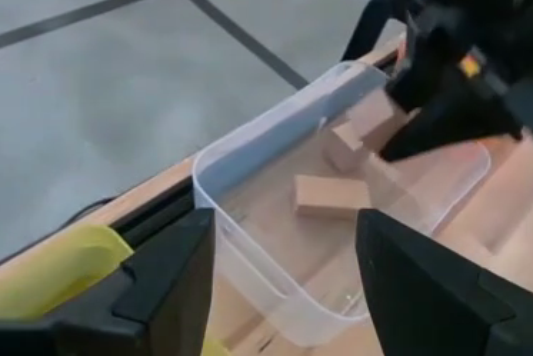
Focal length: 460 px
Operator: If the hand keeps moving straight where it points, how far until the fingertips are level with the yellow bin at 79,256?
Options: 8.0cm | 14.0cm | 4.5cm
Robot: 14.0cm
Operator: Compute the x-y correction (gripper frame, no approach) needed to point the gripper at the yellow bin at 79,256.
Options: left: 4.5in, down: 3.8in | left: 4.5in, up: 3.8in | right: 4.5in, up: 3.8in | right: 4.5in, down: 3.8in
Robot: left: 4.5in, down: 3.8in
